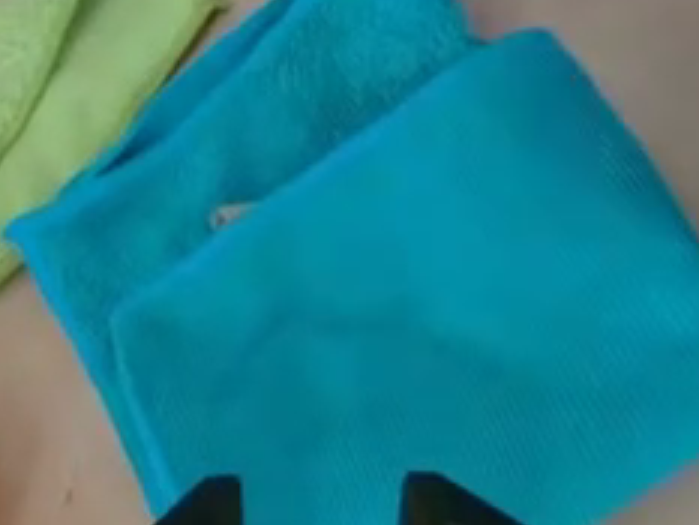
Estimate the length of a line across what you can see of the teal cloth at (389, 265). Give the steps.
Physical size ≈ 15.2 cm
Opposite edges: (118, 419), (624, 133)
Size in pixels = sqrt((624 - 118)^2 + (419 - 133)^2) = 581 px
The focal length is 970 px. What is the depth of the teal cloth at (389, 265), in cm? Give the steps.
Distance = focal length * physical size / size in pixels = 970 * 15.2 / 581 = 25.4 cm
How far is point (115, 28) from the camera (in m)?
0.31
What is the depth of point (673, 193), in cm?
24.3
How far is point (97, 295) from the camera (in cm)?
28.8
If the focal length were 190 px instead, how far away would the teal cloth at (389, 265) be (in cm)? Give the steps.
Distance = focal length * physical size / size in pixels = 190 * 15.2 / 581 = 5.0 cm
